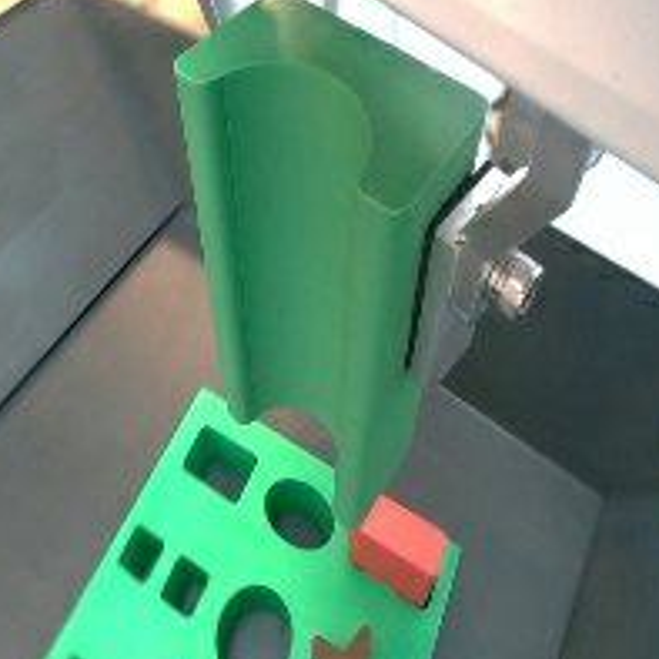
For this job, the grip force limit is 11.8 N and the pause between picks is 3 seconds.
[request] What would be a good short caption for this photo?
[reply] Green gripper finger above a shape-sorting board
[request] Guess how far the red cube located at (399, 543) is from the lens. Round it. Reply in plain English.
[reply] Roughly 33 cm.
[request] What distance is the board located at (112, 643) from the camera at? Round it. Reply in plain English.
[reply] Approximately 34 cm.
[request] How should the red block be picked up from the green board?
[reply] Grip it by its exposed sides and lift it straight up so it doesn't catch on the edges of its slot.
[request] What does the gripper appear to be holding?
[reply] Nothing, as far as can be seen
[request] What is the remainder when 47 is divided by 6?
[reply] The remainder is 5, because 6 times 7 is 42.
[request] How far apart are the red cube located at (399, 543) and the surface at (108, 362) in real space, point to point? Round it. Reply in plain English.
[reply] 33 cm or so.
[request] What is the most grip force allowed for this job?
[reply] The grip force limit is 11.8 N.
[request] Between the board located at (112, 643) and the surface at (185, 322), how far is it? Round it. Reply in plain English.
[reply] ~25 cm
